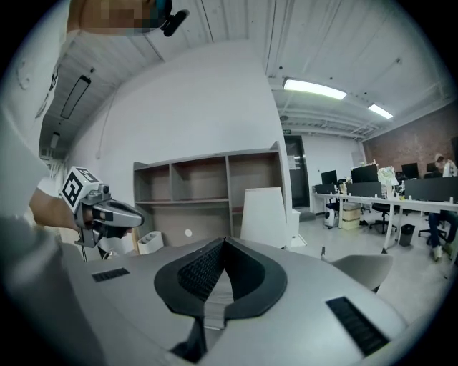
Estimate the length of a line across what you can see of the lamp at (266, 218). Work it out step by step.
Actual span: about 12.6 cm
Opposite edges: (242, 218), (285, 218)
Apparent span = 285 - 242 = 43 px
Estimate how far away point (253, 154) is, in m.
0.504
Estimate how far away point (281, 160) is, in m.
0.475
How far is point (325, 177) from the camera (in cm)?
244.2
